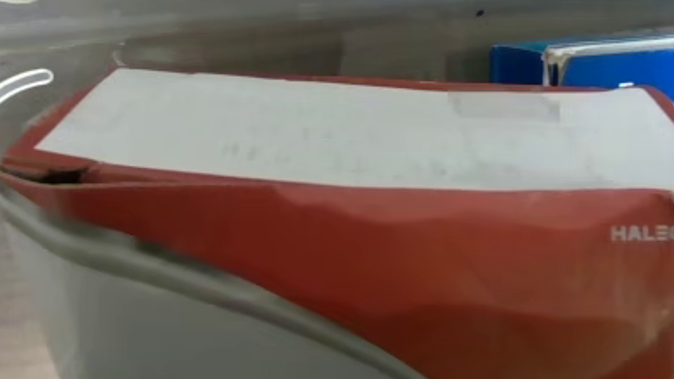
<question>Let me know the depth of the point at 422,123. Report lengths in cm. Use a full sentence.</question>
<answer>In this image, the depth of the point at 422,123 is roughly 6.1 centimetres.</answer>
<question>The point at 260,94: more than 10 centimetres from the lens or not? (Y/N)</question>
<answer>N</answer>
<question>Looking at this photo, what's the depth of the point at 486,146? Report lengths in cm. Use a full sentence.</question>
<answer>The distance between the lens and the point at 486,146 is 5.7 centimetres.</answer>
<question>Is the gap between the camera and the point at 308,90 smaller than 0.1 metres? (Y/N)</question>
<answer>Y</answer>
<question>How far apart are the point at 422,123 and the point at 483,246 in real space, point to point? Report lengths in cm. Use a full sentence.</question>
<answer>The point at 483,246 lies at a distance from the point at 422,123 of about 1.7 centimetres.</answer>
